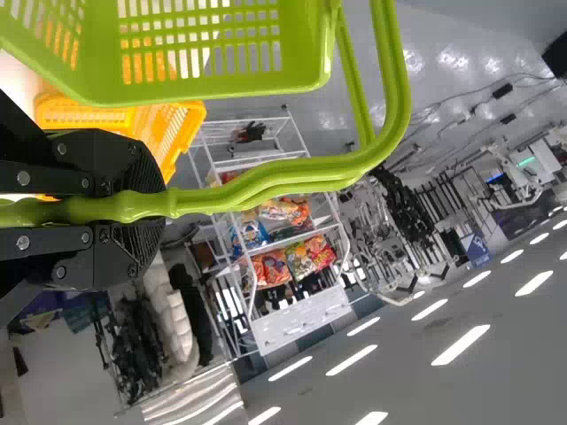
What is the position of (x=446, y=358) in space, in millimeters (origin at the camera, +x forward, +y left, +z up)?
(4455, -2119, -1928)

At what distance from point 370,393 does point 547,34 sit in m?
4.411

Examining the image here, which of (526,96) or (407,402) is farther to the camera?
(526,96)

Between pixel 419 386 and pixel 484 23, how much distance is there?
148.09 inches

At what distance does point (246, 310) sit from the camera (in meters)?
1.947

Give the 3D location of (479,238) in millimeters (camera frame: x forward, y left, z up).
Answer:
(6606, -3764, -564)

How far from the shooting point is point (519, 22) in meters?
2.712

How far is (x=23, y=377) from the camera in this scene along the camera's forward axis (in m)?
4.076

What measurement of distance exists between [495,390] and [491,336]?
5.047 feet

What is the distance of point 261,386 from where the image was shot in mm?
7628

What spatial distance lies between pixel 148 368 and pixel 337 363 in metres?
4.561

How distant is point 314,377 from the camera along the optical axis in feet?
21.251

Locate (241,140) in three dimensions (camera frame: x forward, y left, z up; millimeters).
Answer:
(2333, 277, 461)

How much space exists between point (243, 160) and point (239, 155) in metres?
0.574

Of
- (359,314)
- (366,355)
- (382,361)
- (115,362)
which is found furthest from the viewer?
(359,314)

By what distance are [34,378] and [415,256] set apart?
4827 millimetres

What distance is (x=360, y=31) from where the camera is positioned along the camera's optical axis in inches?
80.56

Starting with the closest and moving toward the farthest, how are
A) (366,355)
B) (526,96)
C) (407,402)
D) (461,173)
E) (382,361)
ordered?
(407,402)
(526,96)
(382,361)
(366,355)
(461,173)

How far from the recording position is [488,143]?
21.297 ft

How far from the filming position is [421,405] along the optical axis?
140.00 inches

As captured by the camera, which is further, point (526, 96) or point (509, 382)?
point (526, 96)

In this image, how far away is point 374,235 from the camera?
379.4cm

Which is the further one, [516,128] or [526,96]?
[516,128]
